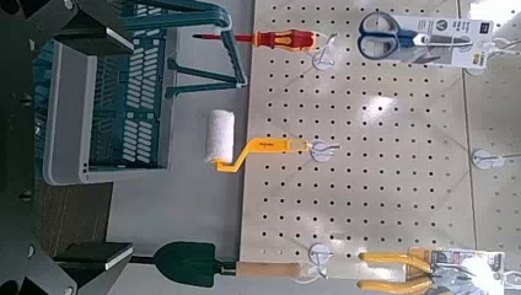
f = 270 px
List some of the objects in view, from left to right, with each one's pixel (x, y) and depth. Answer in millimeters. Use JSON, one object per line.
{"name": "yellow paint roller", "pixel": [220, 123], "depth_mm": 400}
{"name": "red screwdriver", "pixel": [291, 39], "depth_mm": 424}
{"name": "metal pegboard hook", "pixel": [320, 255], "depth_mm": 448}
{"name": "metal pegboard hook", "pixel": [321, 150], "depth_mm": 475}
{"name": "metal pegboard hook", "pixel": [323, 59], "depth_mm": 504}
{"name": "blue scissors", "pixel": [382, 36], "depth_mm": 411}
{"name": "yellow handled pliers", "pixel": [447, 277], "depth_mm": 357}
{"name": "metal pegboard hook", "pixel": [482, 159], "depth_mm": 463}
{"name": "metal pegboard hook", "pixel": [498, 47], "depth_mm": 498}

